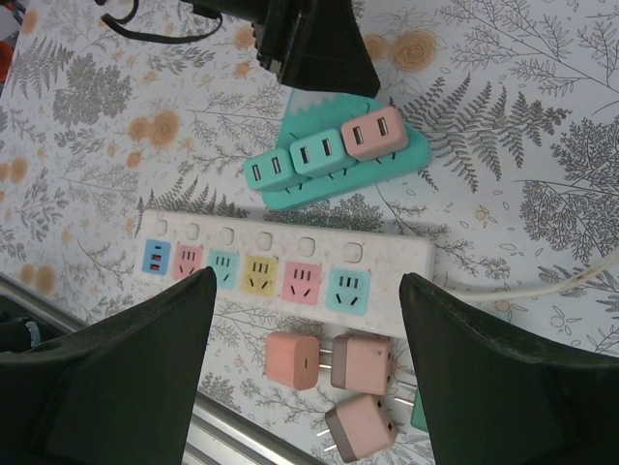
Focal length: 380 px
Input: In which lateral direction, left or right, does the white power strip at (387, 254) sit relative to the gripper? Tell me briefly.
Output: It's right for the white power strip at (387, 254).
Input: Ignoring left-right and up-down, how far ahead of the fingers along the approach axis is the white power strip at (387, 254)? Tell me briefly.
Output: Still 3.8 inches.
